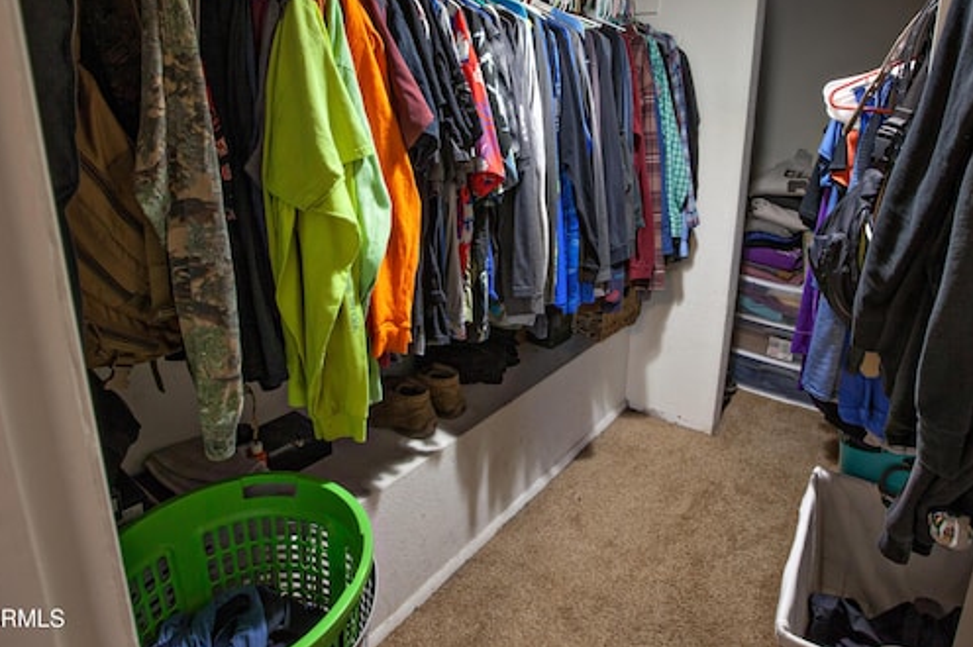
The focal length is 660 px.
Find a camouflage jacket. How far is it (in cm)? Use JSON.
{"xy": [161, 155], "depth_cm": 104.1}
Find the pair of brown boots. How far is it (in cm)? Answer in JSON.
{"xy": [420, 402], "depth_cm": 181.8}
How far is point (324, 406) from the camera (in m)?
1.264
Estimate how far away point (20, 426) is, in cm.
60.1
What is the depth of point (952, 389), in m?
0.919
